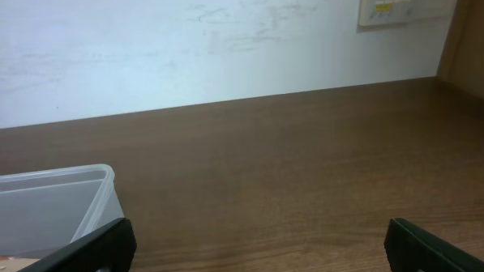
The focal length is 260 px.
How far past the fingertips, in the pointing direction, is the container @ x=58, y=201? The container @ x=58, y=201 is 143 millimeters ahead.
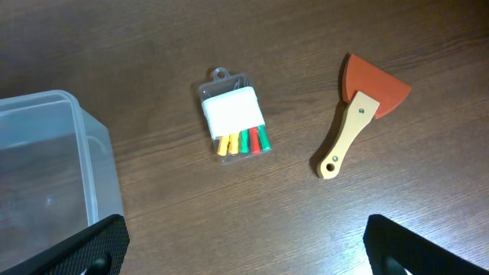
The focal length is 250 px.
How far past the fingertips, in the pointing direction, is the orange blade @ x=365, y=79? The orange blade @ x=365, y=79 is 281 millimeters ahead.
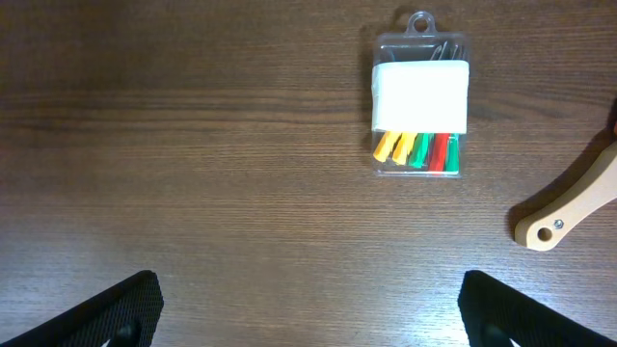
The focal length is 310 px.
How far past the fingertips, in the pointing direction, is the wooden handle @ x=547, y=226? The wooden handle @ x=547, y=226 is 131 millimeters ahead.
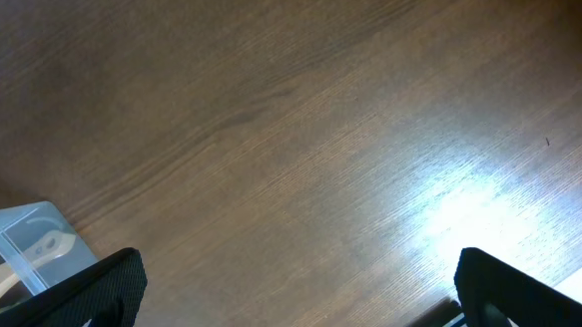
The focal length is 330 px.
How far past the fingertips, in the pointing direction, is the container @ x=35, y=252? The container @ x=35, y=252 is 146 millimeters ahead.
